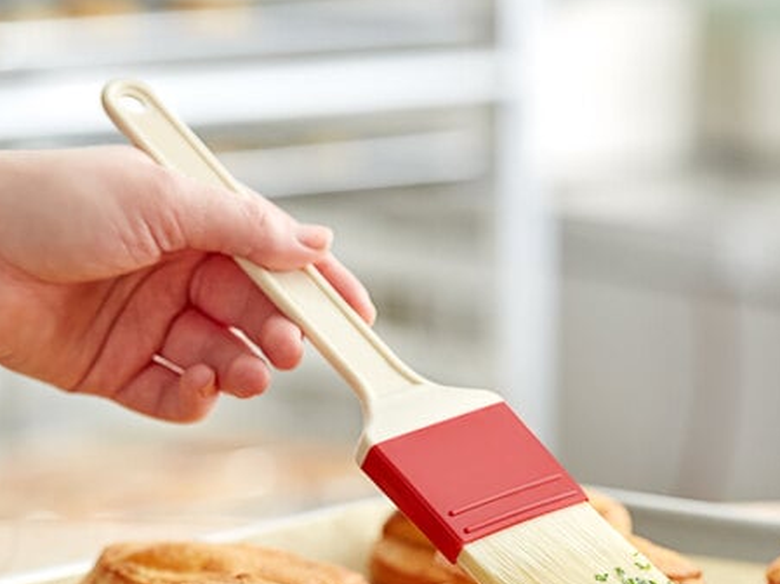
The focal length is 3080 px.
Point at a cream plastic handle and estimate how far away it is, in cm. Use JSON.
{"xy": [275, 285], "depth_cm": 103.9}
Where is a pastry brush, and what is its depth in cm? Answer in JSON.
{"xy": [442, 440], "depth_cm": 97.1}
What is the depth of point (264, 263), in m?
1.042
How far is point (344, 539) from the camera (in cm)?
116.9
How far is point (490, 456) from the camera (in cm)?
96.4
